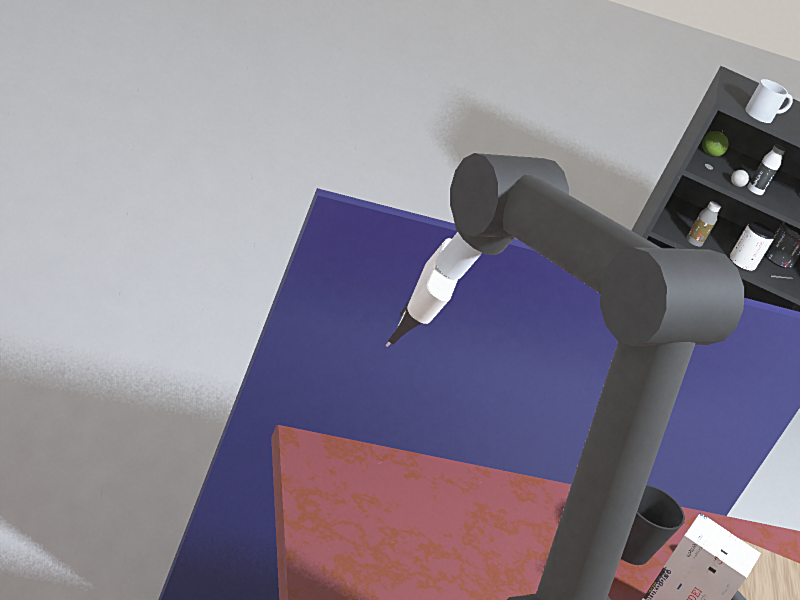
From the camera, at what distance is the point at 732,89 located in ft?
11.530

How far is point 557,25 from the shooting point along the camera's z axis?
576.2 cm

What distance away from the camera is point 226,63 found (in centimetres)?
440.0

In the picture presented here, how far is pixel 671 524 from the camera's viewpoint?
2.012 meters

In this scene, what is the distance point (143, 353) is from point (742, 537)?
4.847 feet

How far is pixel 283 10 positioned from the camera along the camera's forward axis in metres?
4.887

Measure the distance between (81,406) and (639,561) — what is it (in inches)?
53.36

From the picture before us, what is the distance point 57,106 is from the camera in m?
3.823

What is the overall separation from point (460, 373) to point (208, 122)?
6.654 ft

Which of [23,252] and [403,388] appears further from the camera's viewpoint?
[23,252]

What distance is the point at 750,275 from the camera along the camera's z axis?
3.596 metres

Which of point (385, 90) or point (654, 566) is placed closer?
point (654, 566)

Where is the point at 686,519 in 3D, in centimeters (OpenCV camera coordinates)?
(44.2, 33.9, 214.5)

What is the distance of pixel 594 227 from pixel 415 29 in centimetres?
371.9

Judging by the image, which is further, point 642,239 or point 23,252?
point 23,252

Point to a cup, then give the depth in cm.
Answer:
(652, 525), 195.3 cm

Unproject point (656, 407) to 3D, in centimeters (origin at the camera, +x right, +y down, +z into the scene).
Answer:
(27.7, 11.6, 150.3)

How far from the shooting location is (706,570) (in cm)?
183.2
